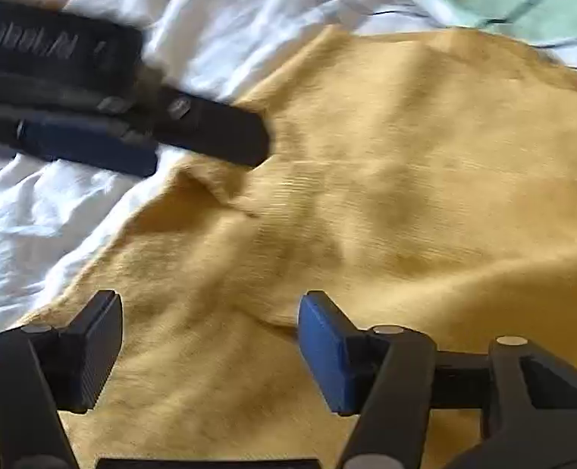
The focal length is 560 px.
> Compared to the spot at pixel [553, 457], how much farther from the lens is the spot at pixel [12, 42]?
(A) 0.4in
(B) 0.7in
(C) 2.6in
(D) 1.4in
(D)
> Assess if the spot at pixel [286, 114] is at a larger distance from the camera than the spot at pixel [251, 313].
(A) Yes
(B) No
(A)
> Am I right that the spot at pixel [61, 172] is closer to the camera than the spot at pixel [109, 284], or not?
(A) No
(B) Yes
(A)
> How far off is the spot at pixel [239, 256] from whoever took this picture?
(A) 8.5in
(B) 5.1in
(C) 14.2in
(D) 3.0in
(A)
